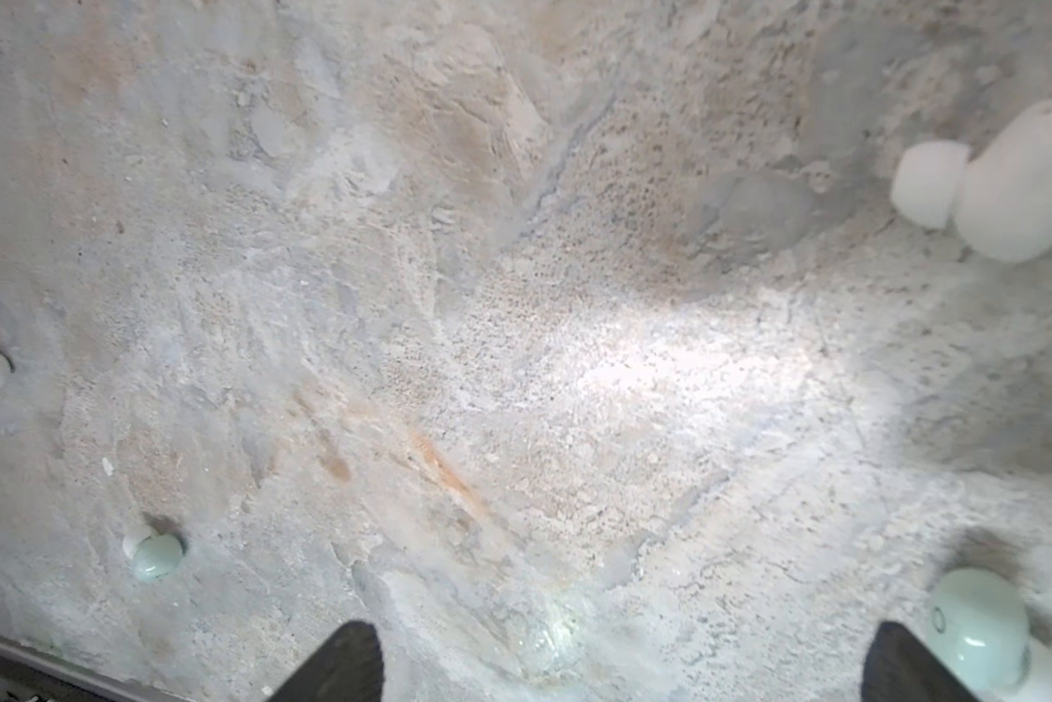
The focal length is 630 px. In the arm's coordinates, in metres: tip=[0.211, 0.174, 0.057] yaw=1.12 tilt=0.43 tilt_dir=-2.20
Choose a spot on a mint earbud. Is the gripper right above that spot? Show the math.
Mint earbud: at (980, 633)
Spot straight below the gripper: (710, 460)
Gap right in the image ≈ 0.054 m
Gap up in the image ≈ -0.018 m
Image right, in the arm's axes = (cos(yaw), sin(yaw)) = (cos(1.12), sin(1.12)) = (0.436, 0.900)
Image up, in the arm's axes = (-sin(yaw), cos(yaw)) = (-0.900, 0.436)
Move = gap right × image right + gap up × image up = 0.054 × (0.436, 0.900) + (-0.018) × (-0.900, 0.436) = (0.040, 0.041) m
Target = tip + move = (0.211, 0.174) + (0.040, 0.041) = (0.251, 0.215) m
Distance to move = √(0.040² + 0.041²) = 0.057 m
Lined up (within 0.02 m)? 0.057 ≥ 0.02, so no
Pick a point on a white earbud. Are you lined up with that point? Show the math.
White earbud: at (1008, 181)
Spot straight below the gripper: (710, 460)
Gap right in the image ≈ 0.042 m
Gap up in the image ≈ 0.063 m
Image right, in the arm's axes = (cos(yaw), sin(yaw)) = (cos(1.12), sin(1.12)) = (0.436, 0.900)
Image up, in the arm's axes = (-sin(yaw), cos(yaw)) = (-0.900, 0.436)
Move = gap right × image right + gap up × image up = 0.042 × (0.436, 0.900) + 0.063 × (-0.900, 0.436) = (-0.038, 0.065) m
Target = tip + move = (0.211, 0.174) + (-0.038, 0.065) = (0.173, 0.239) m
Distance to move = √((-0.038)² + 0.065²) = 0.075 m
Lined up (within 0.02 m)? 0.075 ≥ 0.02, so no
